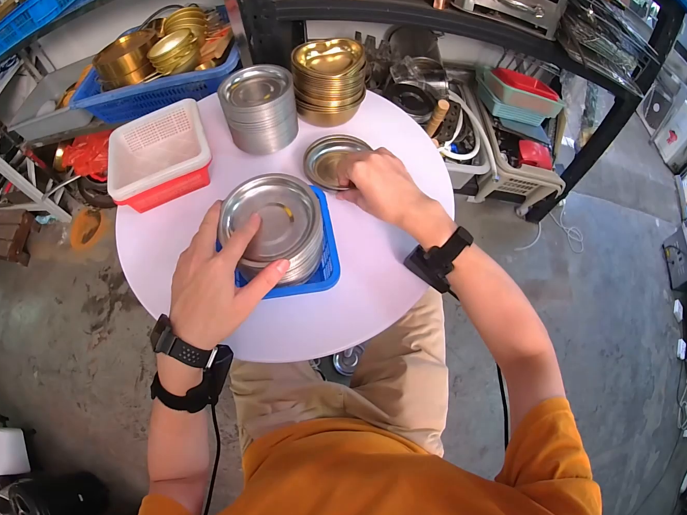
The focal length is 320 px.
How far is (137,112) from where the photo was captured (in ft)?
2.403

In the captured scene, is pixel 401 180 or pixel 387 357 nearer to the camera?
pixel 401 180

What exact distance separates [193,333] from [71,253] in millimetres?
1505

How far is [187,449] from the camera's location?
287 millimetres

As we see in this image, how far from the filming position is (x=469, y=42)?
3.180 ft

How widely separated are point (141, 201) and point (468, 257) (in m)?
0.473

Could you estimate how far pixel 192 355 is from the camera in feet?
0.879

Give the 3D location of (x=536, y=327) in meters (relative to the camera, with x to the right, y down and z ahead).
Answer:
(0.223, 0.078, 0.308)

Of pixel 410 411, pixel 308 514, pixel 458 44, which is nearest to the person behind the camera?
pixel 308 514

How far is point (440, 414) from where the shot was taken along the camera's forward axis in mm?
512

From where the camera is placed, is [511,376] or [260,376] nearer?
[511,376]

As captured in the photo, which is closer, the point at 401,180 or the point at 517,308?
the point at 517,308

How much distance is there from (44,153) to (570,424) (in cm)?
194.8

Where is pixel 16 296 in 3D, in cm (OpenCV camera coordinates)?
(-178.6, 23.9, 103.8)

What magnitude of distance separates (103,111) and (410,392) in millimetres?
1111

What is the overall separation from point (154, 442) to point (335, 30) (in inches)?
57.33

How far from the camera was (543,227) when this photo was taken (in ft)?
4.237

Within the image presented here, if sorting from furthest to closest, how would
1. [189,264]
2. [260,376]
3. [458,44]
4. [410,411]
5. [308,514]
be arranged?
[458,44] → [260,376] → [410,411] → [189,264] → [308,514]

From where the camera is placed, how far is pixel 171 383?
0.269 m

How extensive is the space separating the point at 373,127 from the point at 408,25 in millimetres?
632

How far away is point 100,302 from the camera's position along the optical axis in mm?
1091

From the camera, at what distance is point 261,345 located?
0.401 meters

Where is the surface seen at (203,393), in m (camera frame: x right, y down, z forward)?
(-0.147, 0.151, 0.300)
